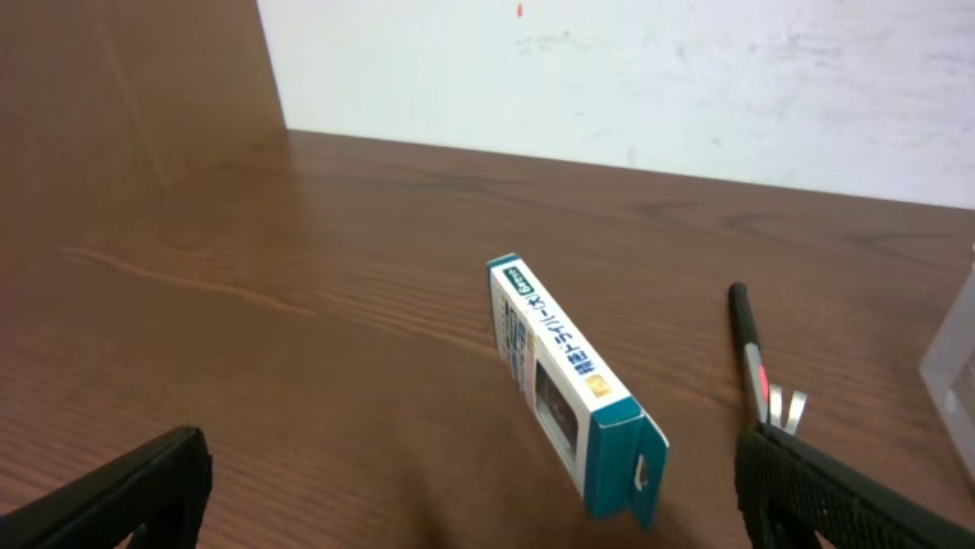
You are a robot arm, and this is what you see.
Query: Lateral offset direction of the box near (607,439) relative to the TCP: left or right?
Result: Right.
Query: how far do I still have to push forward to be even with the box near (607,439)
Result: 3.4 in.
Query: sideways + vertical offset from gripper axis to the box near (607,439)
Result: Right by 2.0 in / down by 3.2 in.
